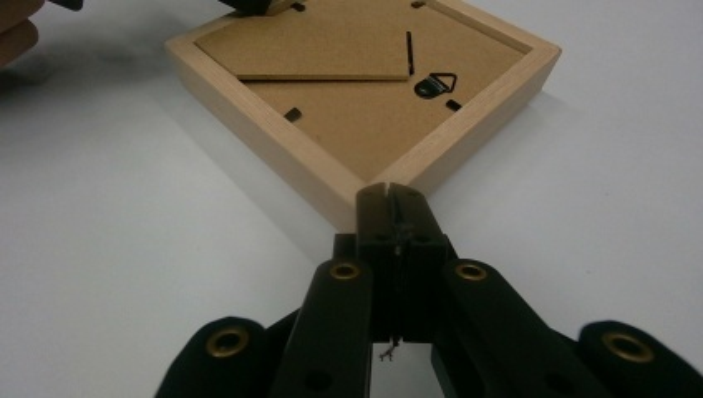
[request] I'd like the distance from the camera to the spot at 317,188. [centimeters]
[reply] 10.3 centimeters
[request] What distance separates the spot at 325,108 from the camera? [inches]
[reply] 4.9 inches
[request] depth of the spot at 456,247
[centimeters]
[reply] 13.2 centimeters
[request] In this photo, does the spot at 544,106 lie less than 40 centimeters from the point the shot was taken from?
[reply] yep
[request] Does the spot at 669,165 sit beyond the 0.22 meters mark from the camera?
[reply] nope
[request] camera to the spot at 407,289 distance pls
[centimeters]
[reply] 7.4 centimeters
